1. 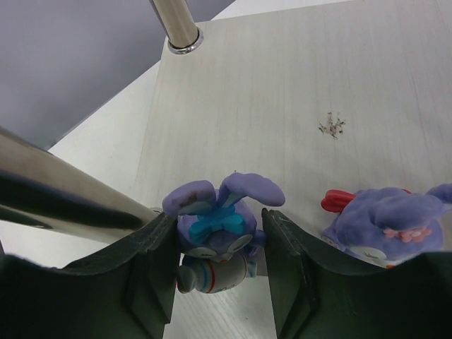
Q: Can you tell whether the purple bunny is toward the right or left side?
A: right
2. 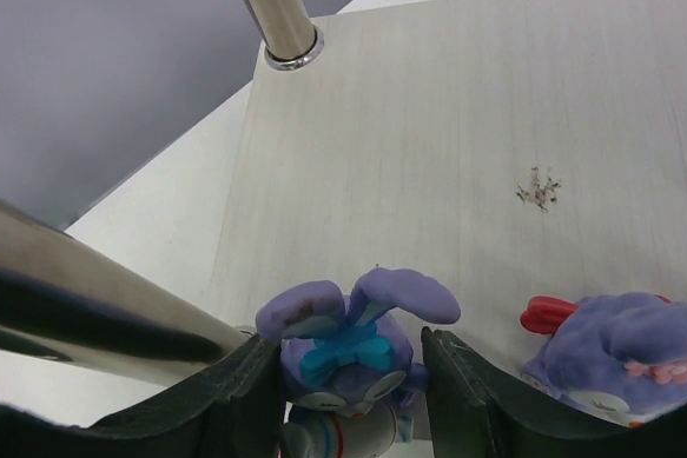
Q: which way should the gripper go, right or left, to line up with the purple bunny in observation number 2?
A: right
